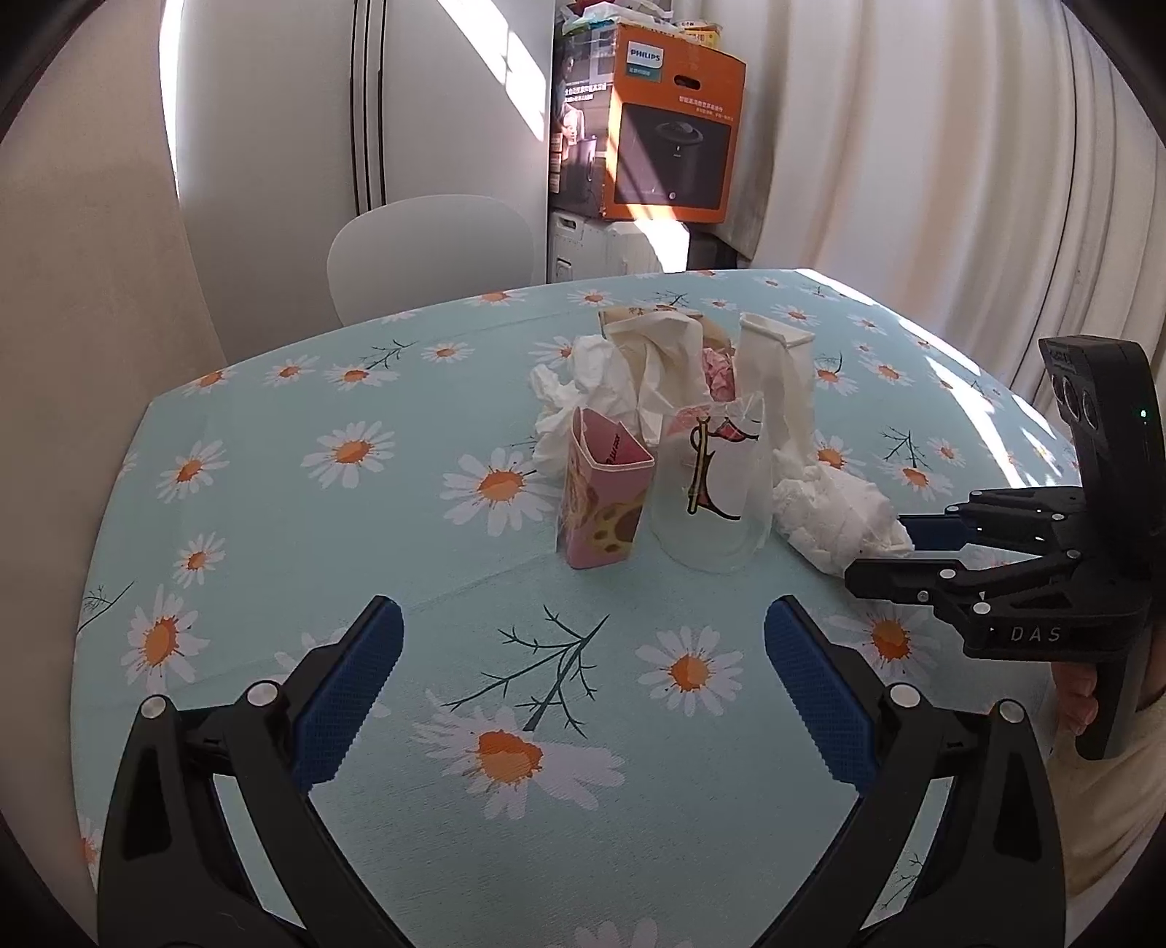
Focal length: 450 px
If this photo were rotated a quarter turn clockwise, which part would the crumpled tissue wad end up in, top or bottom?
bottom
Would the crumpled tissue wad appear on the right or left if this photo were shown unmirrored?
right
